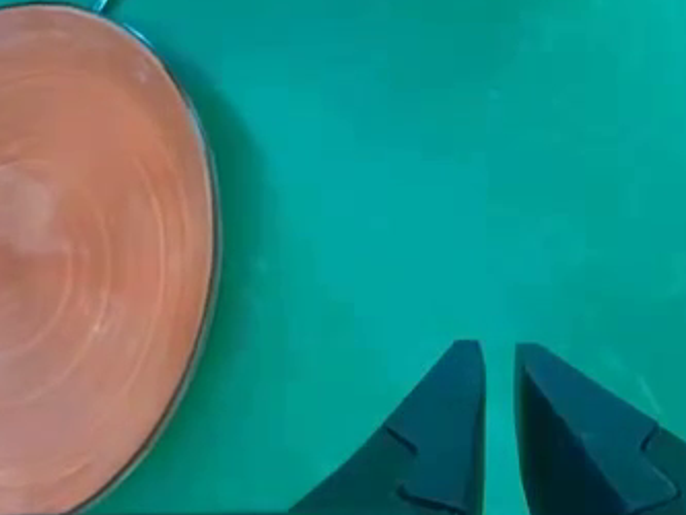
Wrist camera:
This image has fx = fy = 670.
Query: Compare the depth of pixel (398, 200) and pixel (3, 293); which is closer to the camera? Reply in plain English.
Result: I'd say pixel (398, 200).
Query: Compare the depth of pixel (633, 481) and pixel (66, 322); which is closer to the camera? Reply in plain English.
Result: I'd say pixel (633, 481).
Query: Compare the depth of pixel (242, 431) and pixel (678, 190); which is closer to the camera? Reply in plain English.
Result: I'd say pixel (678, 190).
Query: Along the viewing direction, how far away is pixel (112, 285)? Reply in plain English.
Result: Roughly 34.3 cm.
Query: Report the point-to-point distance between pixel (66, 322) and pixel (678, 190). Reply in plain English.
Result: Around 29.2 cm.
